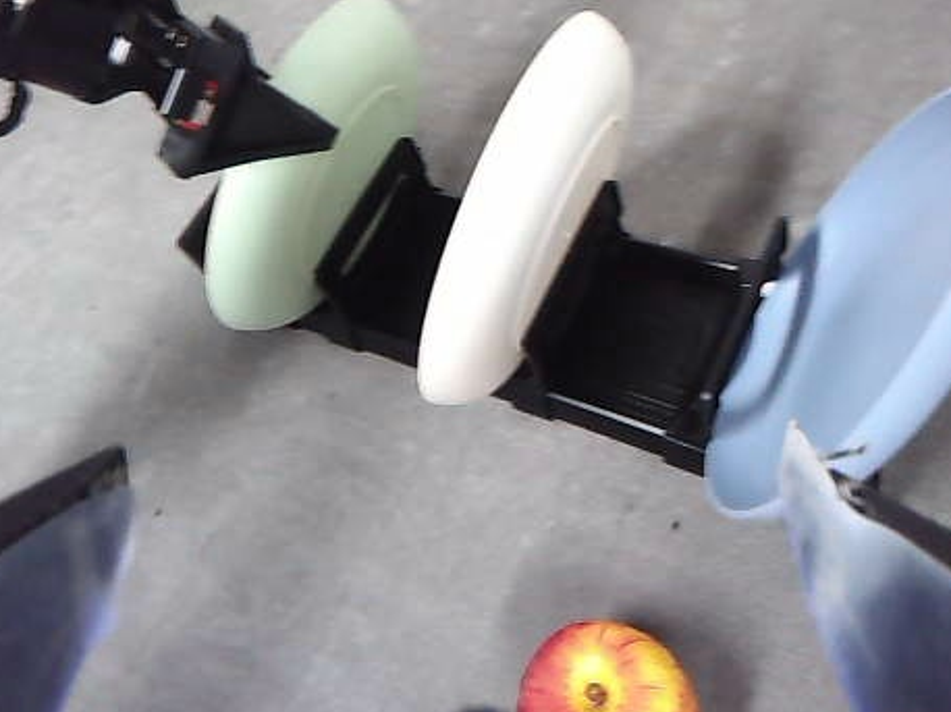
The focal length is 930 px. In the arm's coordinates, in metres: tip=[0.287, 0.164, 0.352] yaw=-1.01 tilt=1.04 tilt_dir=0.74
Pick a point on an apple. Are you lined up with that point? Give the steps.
Apple: pixel (609, 700)
Going straight down, the gripper lands: below the image
Offset right in the image ~ -0.017 m
Offset up in the image ~ 0.035 m
Image right, in the arm's axes = (cos(yaw), sin(yaw)) = (cos(-1.01), sin(-1.01)) = (0.532, -0.847)
Image up, in the arm's axes = (-sin(yaw), cos(yaw)) = (0.847, 0.532)
Move = offset right * image right + offset up * image up = -0.017 * (0.532, -0.847) + 0.035 * (0.847, 0.532) = (0.021, 0.033) m
Goal = tip + move = (0.287, 0.164) + (0.021, 0.033) = (0.308, 0.197) m
Length of the move = sqrt(0.021**2 + 0.033**2) = 0.039 m
Lined up (within 0.02 m)? 0.039 >= 0.02, so no
